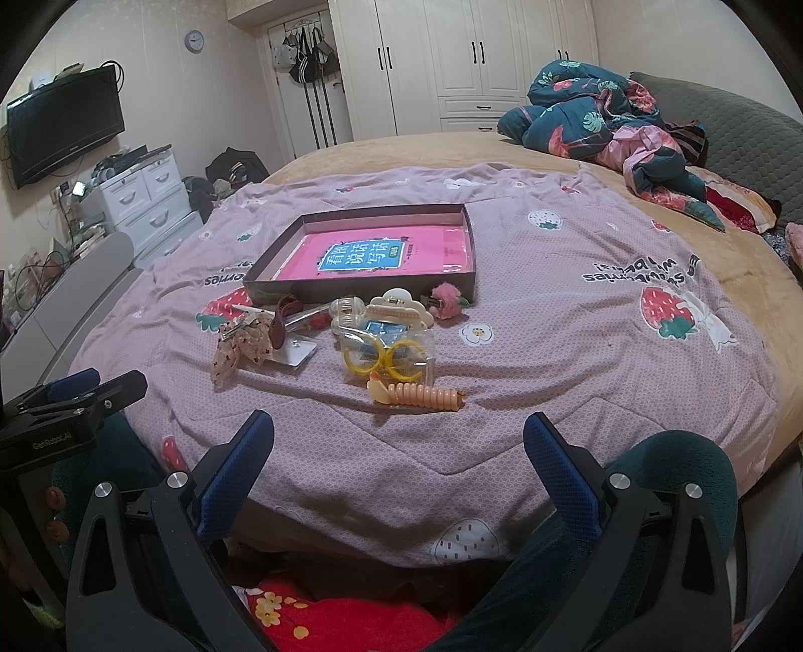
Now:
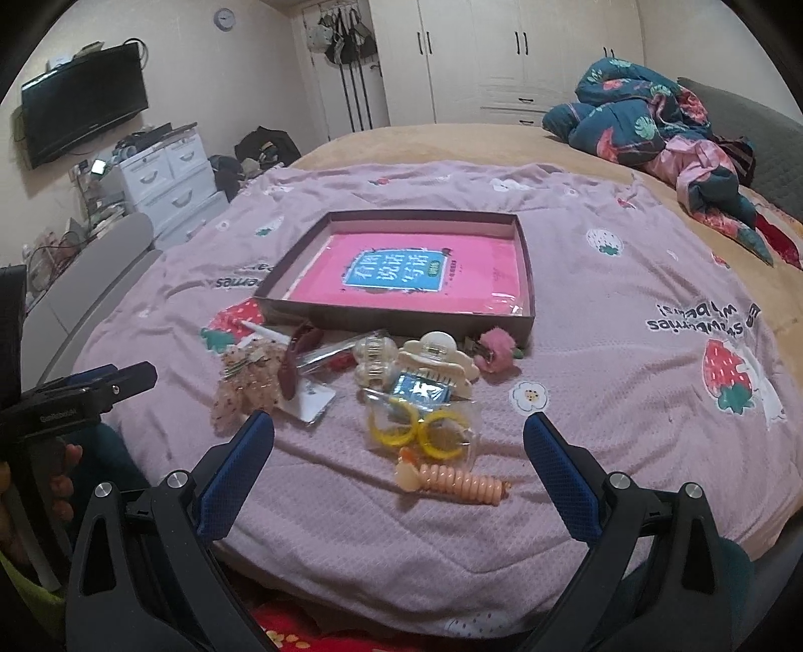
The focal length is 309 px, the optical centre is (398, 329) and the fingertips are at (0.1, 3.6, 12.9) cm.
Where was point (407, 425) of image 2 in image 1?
[376, 359]
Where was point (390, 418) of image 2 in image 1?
[362, 357]
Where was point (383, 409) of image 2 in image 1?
[355, 344]
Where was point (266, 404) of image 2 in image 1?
[260, 356]
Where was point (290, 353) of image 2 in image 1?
[278, 316]
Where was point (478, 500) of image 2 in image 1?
[439, 408]
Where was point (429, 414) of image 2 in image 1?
[392, 342]
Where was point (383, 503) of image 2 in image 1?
[360, 422]
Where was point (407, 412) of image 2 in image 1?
[374, 343]
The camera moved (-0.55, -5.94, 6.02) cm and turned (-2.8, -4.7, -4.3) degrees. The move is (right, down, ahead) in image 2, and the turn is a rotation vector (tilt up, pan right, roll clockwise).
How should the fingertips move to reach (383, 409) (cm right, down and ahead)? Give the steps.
Same point in image 1: (355, 344)
Lens distortion: small
Corrected for the turn = (355, 344) rotated by (2.8, 4.7, 4.3) degrees = (380, 327)
Parallax in y = 327 - 409 = -82 px
Pixels from centre = 327 - 329 = -2 px
Depth = (focal length · move down - pixels from centre · move ahead) / parallax = (309 · (-5.94) - (-2) · 6.02) / (-82) = (-1835.46 - (-12.04)) / (-82) = -1823.42 / (-82) = 22.2 cm
Right of the camera ≈ -1.2 cm
Down from the camera ≈ 5.9 cm
Offset = (right, down, depth) - fingertips = (-1.2, 5.9, 22.2) - (0.1, 3.6, 12.9) = (-1.3, 2.3, 9.3) cm
Is that point where the fingertips would close? no
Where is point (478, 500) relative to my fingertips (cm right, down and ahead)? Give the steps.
Same point in image 1: (439, 408)
Lens distortion: too large to triangulate
Depth ≈ 17.7 cm
Right of the camera ≈ 5.3 cm
Down from the camera ≈ 11.3 cm
Offset = (right, down, depth) - fingertips = (5.3, 11.3, 17.7) - (0.1, 3.6, 12.9) = (5.2, 7.7, 4.8) cm
Is that point where the fingertips would close? no
